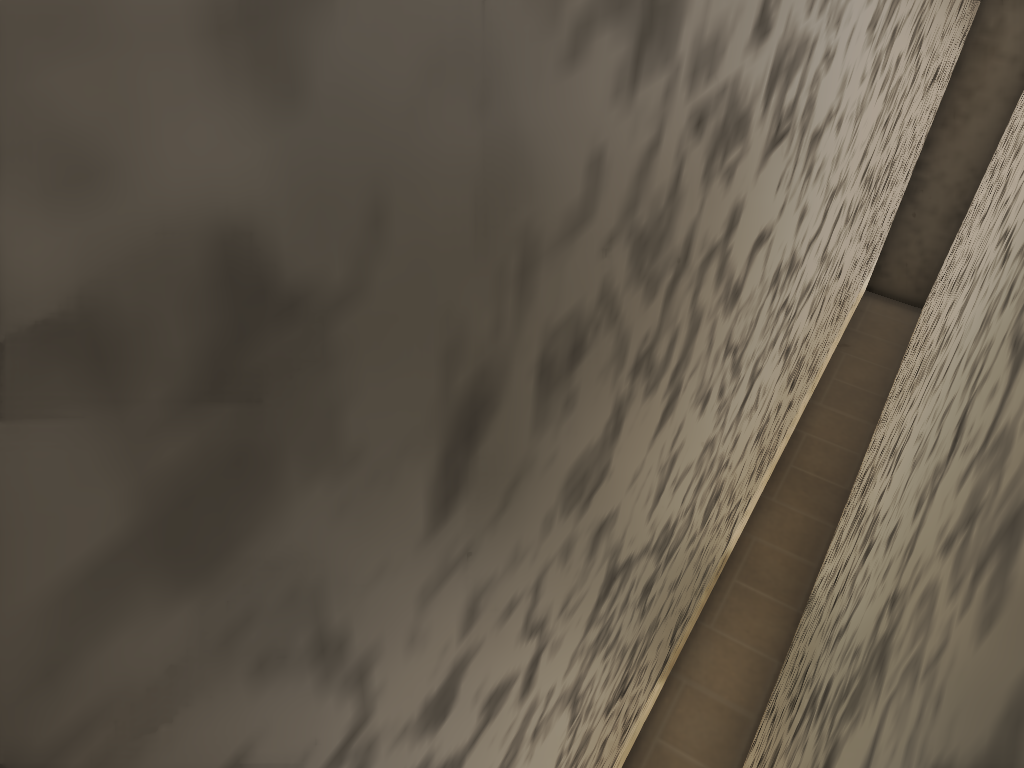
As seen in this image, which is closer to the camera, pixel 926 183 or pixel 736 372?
pixel 736 372

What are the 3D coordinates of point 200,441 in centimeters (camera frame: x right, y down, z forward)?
(-3.5, 0.6, 9.2)

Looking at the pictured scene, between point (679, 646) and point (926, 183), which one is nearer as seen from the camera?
point (679, 646)

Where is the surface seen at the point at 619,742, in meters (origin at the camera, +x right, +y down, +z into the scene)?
(0.088, 0.295, 0.669)

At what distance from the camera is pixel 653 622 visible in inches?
21.75

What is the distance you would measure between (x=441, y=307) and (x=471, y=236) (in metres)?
0.01

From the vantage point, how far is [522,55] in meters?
0.12

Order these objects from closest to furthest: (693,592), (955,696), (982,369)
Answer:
(955,696) < (982,369) < (693,592)

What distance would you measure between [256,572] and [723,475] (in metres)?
0.51

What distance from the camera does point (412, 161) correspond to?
0.351 feet

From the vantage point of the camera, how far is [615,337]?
218mm

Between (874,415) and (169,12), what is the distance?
127.7cm

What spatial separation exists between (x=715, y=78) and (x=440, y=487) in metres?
0.13

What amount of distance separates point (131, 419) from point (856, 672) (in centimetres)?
30.4

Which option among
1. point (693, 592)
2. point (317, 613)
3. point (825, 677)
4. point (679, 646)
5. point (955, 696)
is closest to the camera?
point (317, 613)

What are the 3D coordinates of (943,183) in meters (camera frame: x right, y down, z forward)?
(0.696, -0.324, 1.313)

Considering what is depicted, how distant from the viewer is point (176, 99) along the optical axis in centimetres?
7.2

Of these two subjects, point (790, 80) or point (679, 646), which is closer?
point (790, 80)

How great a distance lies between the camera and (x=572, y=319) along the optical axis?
0.18 metres

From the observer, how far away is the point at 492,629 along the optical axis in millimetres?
222

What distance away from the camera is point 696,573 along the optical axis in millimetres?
693

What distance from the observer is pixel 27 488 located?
7.4 centimetres

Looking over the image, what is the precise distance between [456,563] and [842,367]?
1.24 m
